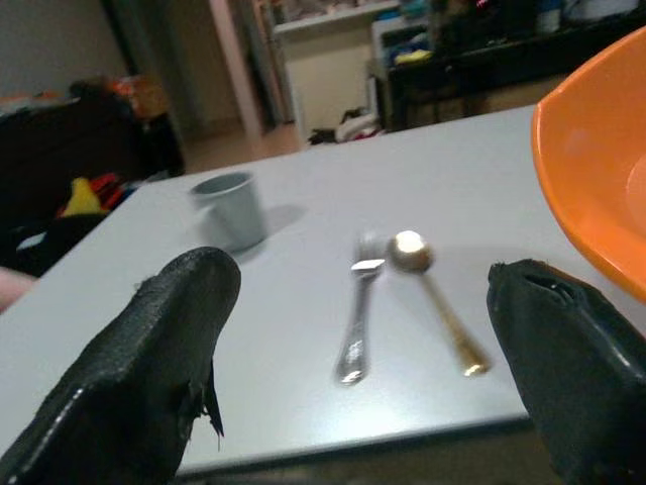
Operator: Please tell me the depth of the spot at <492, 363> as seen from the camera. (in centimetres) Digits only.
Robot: 26.9
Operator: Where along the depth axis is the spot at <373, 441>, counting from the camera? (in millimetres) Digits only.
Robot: 241
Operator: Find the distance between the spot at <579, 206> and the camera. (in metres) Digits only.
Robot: 0.204
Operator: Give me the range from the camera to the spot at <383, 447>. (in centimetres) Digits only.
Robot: 23.7
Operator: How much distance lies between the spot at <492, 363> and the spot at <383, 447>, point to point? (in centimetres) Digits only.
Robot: 9.1
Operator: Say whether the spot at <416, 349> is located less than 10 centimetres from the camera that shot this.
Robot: No
